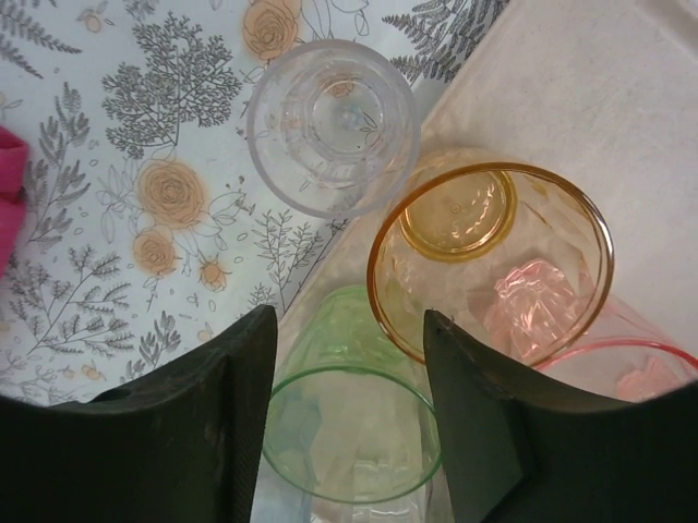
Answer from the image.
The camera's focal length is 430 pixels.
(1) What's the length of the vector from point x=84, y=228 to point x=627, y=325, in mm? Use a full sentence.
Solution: The direct distance between point x=84, y=228 and point x=627, y=325 works out to 333 mm.
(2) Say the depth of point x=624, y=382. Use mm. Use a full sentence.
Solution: The distance from the camera to point x=624, y=382 is 267 mm.
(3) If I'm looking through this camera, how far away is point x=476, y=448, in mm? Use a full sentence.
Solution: From where the picture was taken, point x=476, y=448 is about 86 mm away.
